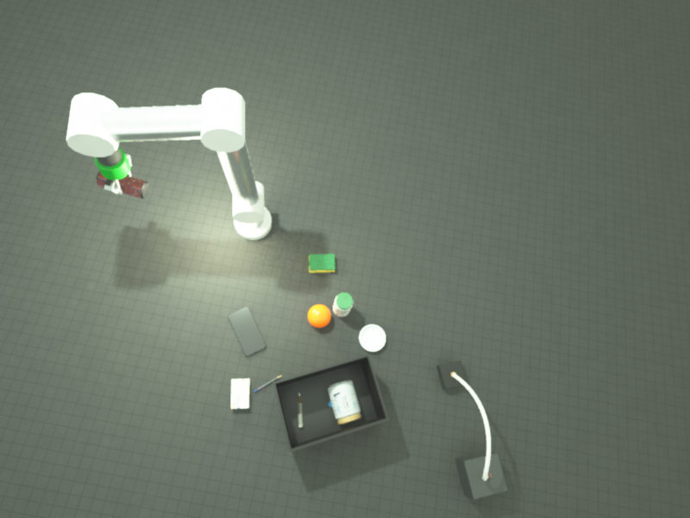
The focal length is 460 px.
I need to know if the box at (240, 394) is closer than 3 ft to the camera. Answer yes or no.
No
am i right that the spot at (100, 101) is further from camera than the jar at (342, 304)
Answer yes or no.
No
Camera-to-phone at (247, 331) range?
5.1 ft
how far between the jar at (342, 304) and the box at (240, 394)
1.4 ft
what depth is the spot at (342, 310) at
5.0 ft
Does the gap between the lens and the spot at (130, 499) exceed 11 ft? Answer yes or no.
No
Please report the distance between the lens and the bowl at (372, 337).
5.3 ft
